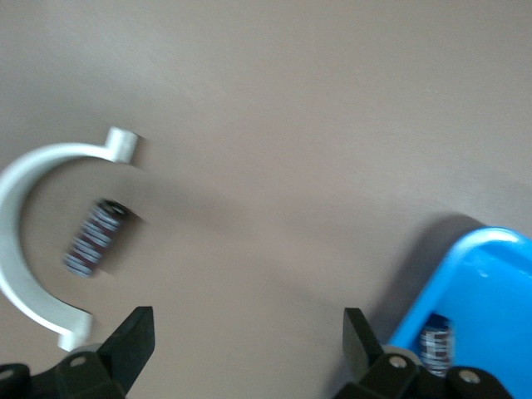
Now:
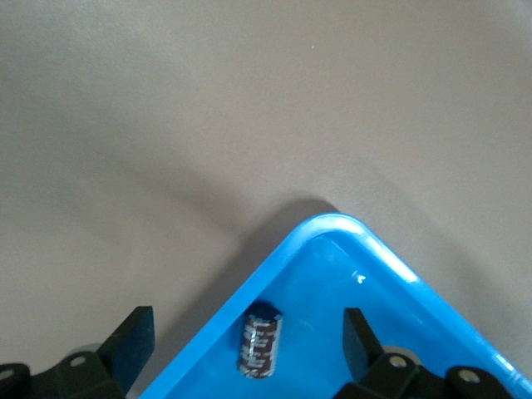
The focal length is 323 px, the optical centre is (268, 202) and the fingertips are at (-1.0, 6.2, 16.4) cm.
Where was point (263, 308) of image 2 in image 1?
[434, 318]
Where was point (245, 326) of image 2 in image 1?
[422, 336]
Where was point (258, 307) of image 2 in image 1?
[429, 318]
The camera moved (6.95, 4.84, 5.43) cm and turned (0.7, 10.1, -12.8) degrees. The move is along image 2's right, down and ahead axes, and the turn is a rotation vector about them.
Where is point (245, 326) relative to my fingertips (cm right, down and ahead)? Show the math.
In image 1: (422, 336)
Lens distortion: small
Without the rotation = (422, 336) rotated by (-0.7, -10.1, 12.8) degrees = (327, 356)
Shift in x = 327 − 245 = 82 px
Pixels from centre = 327 − 268 = 59 px
Depth = (focal length × move right − pixels from centre × move ahead) / shift = (323 × 6.95 − 59 × 5.43) / 82 = (2244.85 − 320.37) / 82 = 1924.48 / 82 = 23.5 cm
Right of the camera = (x − centre x) × depth / focal length = (245 − 268) × 23.5 / 323 = -1.7 cm
Down from the camera = (y − centre y) × depth / focal length = (326 − 202) × 23.5 / 323 = 9.0 cm
From the fingertips = (right, down, depth) − fingertips = (-1.7, 9.0, 23.5) − (-1.0, 6.2, 16.4) = (-0.7, 2.8, 7.1) cm
Between the fingers? no
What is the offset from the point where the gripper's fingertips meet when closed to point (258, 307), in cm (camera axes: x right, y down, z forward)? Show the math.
In image 1: (429, 318)
Lens distortion: small
Without the rotation = (429, 318) rotated by (-0.7, -10.1, 12.8) degrees = (336, 340)
Shift in x = 336 − 258 = 78 px
Pixels from centre = 336 − 268 = 68 px
Depth = (focal length × move right − pixels from centre × move ahead) / shift = (323 × 6.95 − 68 × 5.43) / 78 = (2244.85 − 369.24) / 78 = 1875.61 / 78 = 24.0 cm
Right of the camera = (x − centre x) × depth / focal length = (258 − 268) × 24.0 / 323 = -0.7 cm
Down from the camera = (y − centre y) × depth / focal length = (307 − 202) × 24.0 / 323 = 7.8 cm
From the fingertips = (right, down, depth) − fingertips = (-0.7, 7.8, 24.0) − (-1.0, 6.2, 16.4) = (0.3, 1.6, 7.6) cm
Between the fingers? no
